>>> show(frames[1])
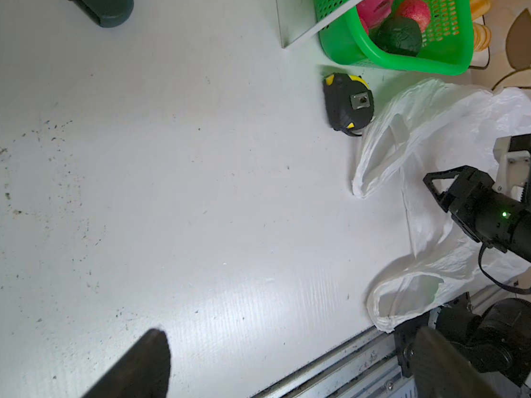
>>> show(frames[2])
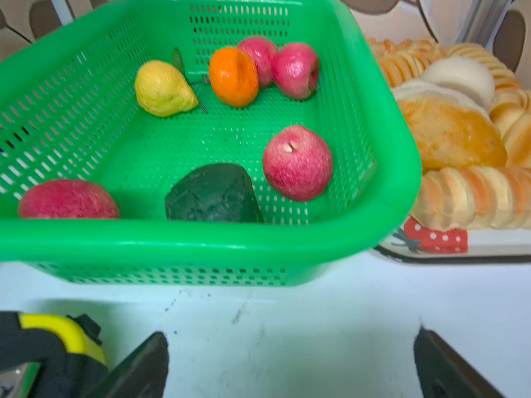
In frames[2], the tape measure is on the left.
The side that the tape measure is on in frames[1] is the right.
